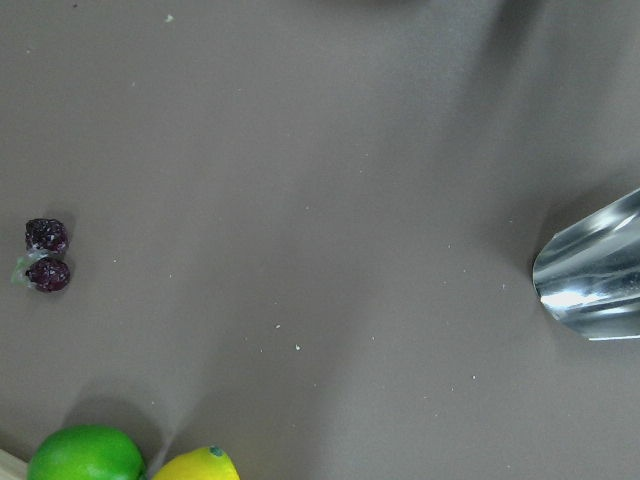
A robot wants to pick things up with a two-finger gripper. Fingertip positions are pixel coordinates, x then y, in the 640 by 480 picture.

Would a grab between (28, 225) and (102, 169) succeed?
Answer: No

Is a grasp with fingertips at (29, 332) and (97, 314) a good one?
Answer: No

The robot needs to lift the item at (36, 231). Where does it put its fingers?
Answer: [[23, 253], [86, 256]]

